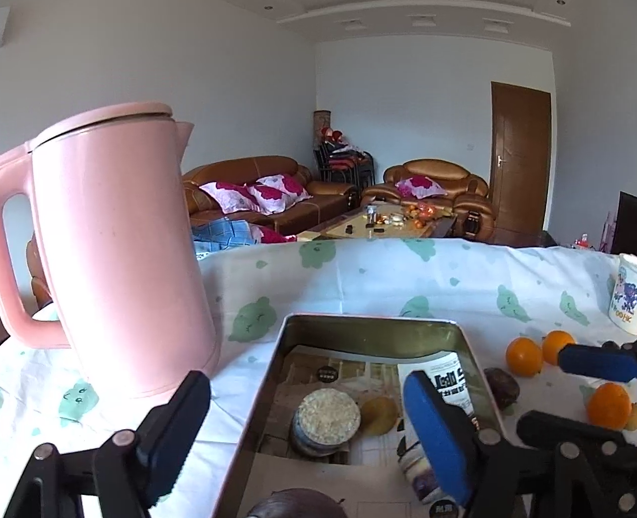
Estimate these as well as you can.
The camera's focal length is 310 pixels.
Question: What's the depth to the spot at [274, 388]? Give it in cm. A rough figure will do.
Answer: Roughly 22 cm.

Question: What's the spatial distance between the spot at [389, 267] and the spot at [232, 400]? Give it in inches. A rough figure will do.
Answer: Roughly 9 in.

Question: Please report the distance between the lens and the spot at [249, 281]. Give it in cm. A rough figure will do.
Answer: Roughly 34 cm.

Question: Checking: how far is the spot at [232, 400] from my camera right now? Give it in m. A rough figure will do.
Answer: Roughly 0.22 m.

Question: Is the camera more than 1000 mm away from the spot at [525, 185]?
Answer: Yes.

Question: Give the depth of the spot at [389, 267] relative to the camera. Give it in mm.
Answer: Roughly 361 mm.

